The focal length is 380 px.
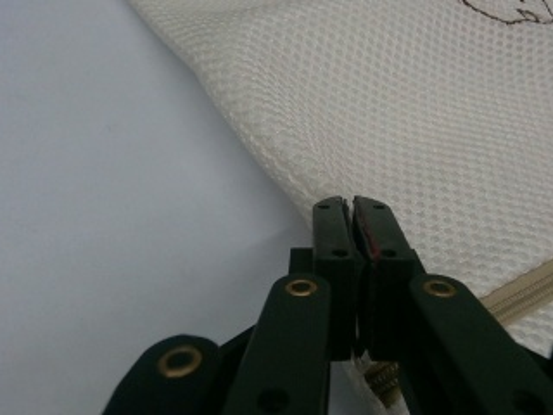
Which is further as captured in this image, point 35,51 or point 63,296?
point 35,51

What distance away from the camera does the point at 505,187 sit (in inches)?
5.57

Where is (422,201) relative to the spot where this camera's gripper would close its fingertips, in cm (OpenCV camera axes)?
(3.5, -1.0, 2.5)

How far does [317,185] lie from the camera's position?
0.121m

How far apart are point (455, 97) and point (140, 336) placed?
163 mm

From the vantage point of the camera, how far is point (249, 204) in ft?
0.417

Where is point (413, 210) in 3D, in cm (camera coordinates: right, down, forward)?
(5.1, 0.1, 13.5)

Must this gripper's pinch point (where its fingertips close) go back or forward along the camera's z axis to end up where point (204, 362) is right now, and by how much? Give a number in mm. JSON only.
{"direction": "back", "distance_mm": 54}

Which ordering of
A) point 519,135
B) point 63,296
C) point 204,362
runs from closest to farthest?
point 204,362
point 63,296
point 519,135

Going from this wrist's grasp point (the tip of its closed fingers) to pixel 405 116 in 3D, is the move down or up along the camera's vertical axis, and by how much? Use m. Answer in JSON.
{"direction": "up", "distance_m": 0.048}

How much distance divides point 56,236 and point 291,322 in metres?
0.105

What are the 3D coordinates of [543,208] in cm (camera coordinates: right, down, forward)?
(10.2, 0.0, 13.4)

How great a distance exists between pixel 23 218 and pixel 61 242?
1.8 centimetres

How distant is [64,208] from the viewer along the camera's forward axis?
0.453 ft

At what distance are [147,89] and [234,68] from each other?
0.039 metres

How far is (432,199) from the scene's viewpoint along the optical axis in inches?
5.43

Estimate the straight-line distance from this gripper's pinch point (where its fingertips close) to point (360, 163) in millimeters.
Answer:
46

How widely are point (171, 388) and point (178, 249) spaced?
77mm

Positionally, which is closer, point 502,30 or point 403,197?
point 403,197

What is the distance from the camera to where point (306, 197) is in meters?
0.117

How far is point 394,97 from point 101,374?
15.3cm

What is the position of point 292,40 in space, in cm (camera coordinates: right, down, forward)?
(0.8, -7.6, 17.0)

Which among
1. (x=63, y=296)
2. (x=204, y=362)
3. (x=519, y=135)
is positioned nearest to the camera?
(x=204, y=362)

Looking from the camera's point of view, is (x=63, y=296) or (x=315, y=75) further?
(x=315, y=75)

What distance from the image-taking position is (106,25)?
0.184m

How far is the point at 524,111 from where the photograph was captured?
0.549 ft

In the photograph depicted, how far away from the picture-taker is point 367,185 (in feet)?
0.463
